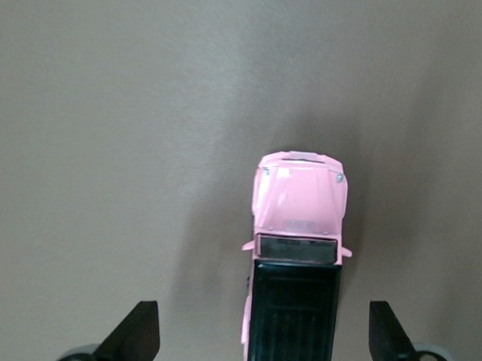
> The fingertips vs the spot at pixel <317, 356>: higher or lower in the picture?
Higher.
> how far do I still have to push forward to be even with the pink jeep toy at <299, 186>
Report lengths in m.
0.021 m.
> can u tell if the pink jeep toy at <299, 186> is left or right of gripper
Right.
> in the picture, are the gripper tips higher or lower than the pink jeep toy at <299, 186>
Lower.
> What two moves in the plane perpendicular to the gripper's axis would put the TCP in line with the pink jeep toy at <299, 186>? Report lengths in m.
Right: 0.016 m; up: 0.054 m.
